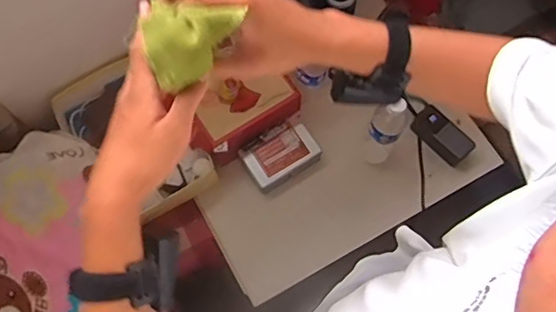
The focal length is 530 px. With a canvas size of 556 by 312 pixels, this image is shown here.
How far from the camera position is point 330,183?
43.67 inches

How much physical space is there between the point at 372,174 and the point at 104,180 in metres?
0.767

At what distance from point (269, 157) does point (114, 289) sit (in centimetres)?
69.3

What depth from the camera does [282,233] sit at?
1.084m

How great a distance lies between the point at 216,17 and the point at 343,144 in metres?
0.733

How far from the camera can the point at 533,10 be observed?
1352 mm

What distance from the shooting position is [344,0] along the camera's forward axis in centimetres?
115.1

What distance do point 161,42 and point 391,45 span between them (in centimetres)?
20.6

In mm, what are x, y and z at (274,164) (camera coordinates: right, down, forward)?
(-7, 17, 1089)

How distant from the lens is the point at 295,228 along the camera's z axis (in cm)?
109.1

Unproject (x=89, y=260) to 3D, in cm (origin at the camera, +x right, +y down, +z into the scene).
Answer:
(-14.8, 8.2, 41.8)

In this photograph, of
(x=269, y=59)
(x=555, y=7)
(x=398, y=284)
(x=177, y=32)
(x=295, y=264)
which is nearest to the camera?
(x=177, y=32)

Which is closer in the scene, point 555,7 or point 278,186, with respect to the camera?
point 278,186

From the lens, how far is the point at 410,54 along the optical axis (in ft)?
1.596

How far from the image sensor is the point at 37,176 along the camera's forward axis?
94.4cm

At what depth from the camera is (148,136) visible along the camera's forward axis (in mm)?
421

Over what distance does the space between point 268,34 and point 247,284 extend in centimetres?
70.8

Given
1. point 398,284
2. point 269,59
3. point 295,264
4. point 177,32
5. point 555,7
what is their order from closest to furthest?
point 177,32 < point 269,59 < point 398,284 < point 295,264 < point 555,7

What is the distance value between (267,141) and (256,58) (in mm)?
643

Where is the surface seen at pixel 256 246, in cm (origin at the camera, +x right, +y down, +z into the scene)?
(-4.3, 18.4, 107.1)

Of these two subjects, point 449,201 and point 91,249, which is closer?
point 91,249

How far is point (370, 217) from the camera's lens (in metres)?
1.099
